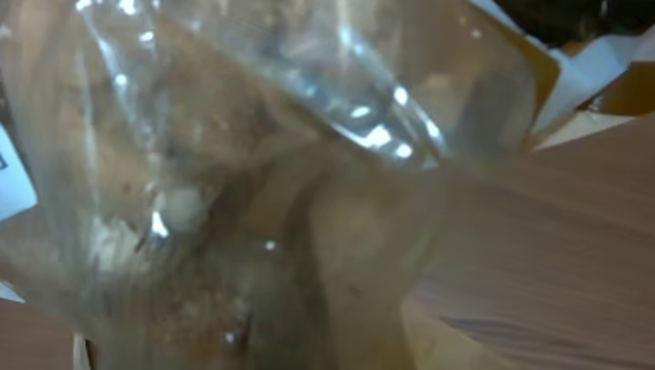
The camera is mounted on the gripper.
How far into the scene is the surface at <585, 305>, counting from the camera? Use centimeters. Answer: 38.2 cm
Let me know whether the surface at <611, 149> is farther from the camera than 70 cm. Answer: no
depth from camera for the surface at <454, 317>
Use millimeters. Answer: 369 mm
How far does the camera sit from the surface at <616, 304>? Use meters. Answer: 0.385 m
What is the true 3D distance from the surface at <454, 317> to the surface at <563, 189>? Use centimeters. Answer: 12.9 cm
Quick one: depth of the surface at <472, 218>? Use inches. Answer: 15.7 in
